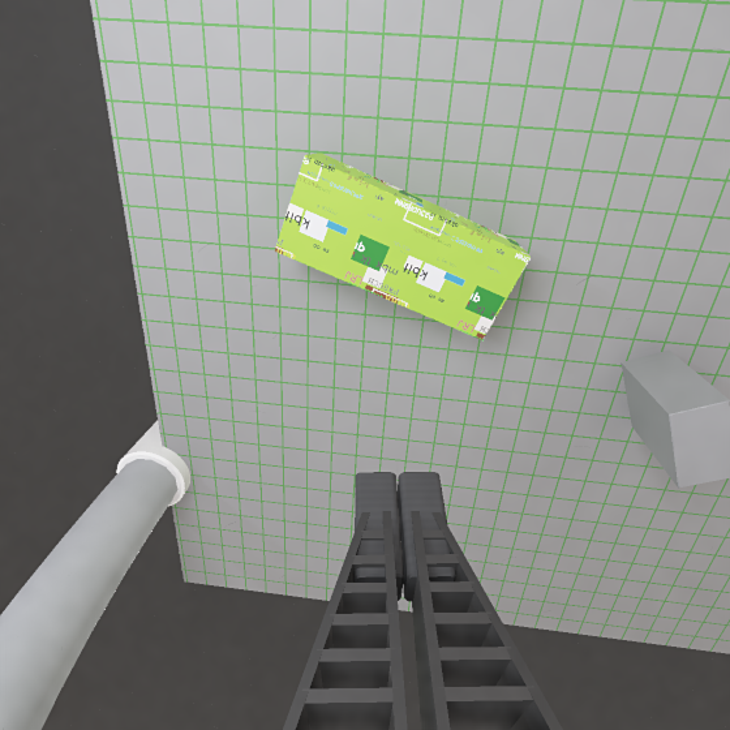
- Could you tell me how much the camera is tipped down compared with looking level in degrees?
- approximately 64 deg
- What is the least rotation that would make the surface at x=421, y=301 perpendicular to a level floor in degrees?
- approximately 90 deg
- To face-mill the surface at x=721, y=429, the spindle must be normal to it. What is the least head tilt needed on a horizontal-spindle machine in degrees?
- approximately 90 deg
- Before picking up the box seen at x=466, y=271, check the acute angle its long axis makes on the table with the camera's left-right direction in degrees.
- approximately 22 deg
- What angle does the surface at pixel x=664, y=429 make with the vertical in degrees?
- approximately 0 deg
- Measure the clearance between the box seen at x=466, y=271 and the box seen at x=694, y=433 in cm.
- approximately 16.1 cm
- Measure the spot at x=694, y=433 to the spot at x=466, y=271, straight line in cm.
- approximately 23.9 cm
